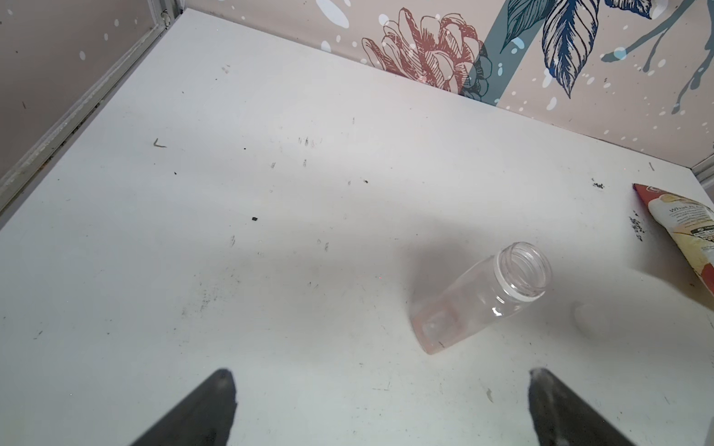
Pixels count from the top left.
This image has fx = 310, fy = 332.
- the spot at (115, 119)-the spot at (508, 218) closer to camera: spot at (115, 119)
- straight-line distance the spot at (508, 218) to the spot at (336, 3) (mm): 442
- camera proximity the spot at (213, 314) vs the spot at (336, 3): spot at (213, 314)
- 3D dist the spot at (618, 217) to the spot at (213, 314) (mm): 638
- lens-to-spot at (427, 400) distance (mm): 302
- nearer item, the spot at (618, 217) vs the spot at (69, 413): spot at (69, 413)
- d(the spot at (427, 400), the spot at (69, 413)) (mm): 283
